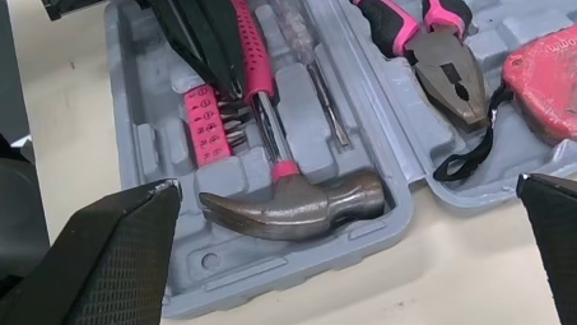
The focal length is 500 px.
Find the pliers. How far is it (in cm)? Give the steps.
Location: (445, 64)
Edge pixels: (378, 45), (462, 1)
Size in the image = sqrt((462 - 378)**2 + (45 - 1)**2) = 95 px
Real size ~ 4.7 cm
Distance from the camera = focal length * real size / size in the image = 500 * 4.7 / 95 = 24.7 cm
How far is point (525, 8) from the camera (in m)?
0.241
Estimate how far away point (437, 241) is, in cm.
20.1
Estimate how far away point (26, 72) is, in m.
0.307
